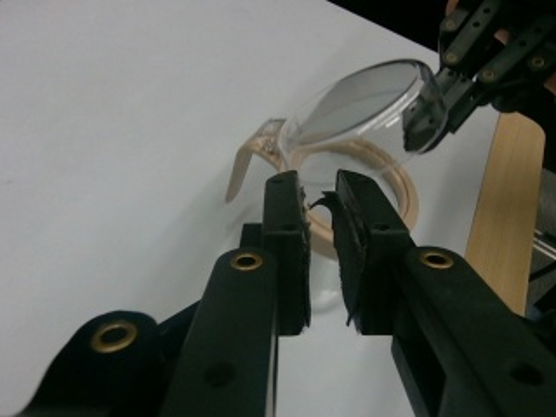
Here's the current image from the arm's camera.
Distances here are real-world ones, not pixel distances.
**Please compute the straight-line distance between point (2, 294) and point (332, 28).**
18.2in

**what depth is point (360, 52) at**
18.8in

**In this picture, how far from the camera is point (332, 28)?**
19.6in

**Need depth of point (152, 150) from the camera.**
12.2in

**Figure out whether point (440, 221) or point (2, 294) is nearer the camera.**
Point (2, 294)

**Camera-to-point (204, 87) range?**
14.5in

